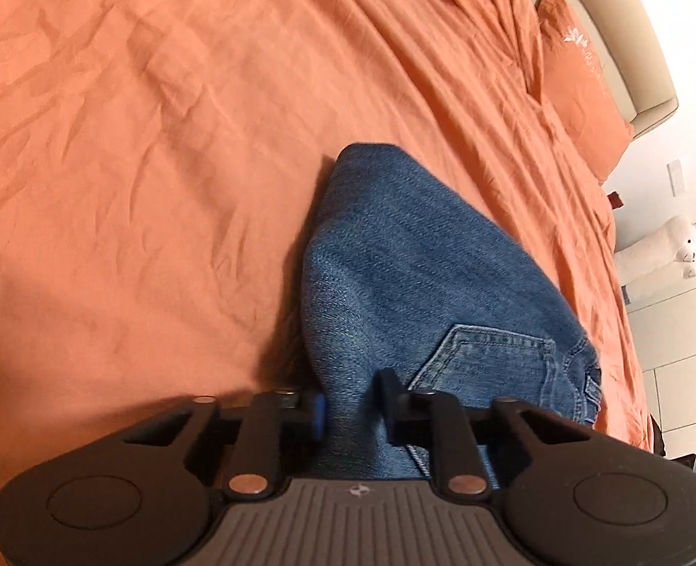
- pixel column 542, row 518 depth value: 0.05 m
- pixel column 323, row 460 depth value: 0.11 m
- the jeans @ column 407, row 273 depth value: 0.16 m
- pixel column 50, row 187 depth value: 0.09 m
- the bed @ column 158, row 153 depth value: 0.13 m
